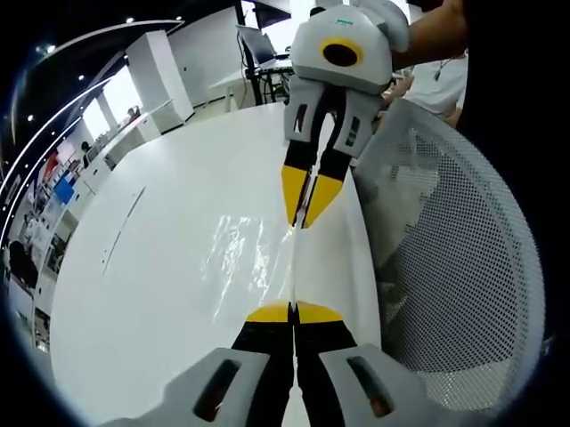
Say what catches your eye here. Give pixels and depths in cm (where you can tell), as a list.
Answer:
- clear plastic zip bag [239,258]
- white table [160,267]: 27.2 cm

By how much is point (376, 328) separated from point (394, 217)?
0.502 ft

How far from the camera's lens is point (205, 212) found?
0.338 m

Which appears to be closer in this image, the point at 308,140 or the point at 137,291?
the point at 308,140

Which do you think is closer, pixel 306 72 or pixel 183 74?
pixel 306 72

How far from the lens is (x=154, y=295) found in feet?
0.777

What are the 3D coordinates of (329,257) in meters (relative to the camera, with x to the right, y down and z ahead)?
(0.053, 0.059, 0.243)

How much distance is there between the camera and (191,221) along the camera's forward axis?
32.8cm

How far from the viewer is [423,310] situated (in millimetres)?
153

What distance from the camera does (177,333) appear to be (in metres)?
0.195

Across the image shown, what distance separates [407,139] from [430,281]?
193 mm

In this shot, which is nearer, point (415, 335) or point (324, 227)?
point (415, 335)

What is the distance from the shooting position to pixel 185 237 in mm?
307

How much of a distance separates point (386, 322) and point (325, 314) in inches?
6.61

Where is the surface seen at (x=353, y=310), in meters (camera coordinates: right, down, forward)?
(0.076, 0.115, 0.193)

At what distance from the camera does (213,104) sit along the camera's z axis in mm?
3856

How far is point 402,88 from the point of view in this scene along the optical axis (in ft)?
2.472

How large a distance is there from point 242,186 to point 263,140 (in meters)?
0.181
